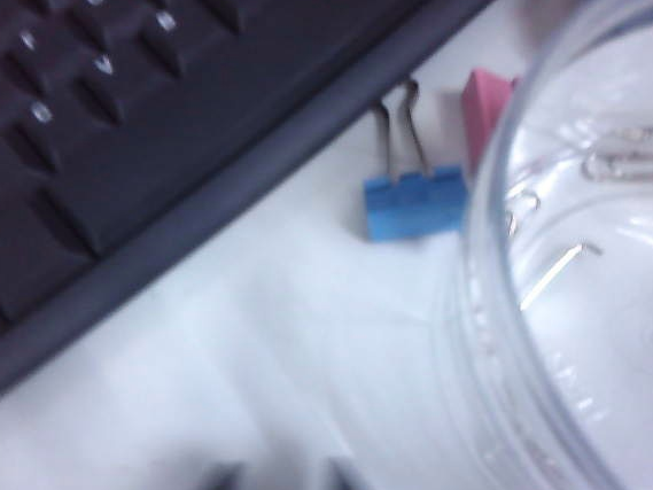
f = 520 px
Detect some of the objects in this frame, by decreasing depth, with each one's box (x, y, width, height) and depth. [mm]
pink binder clip: [461, 68, 57, 103]; 134 mm
blue binder clip: [364, 80, 103, 162]; 130 mm

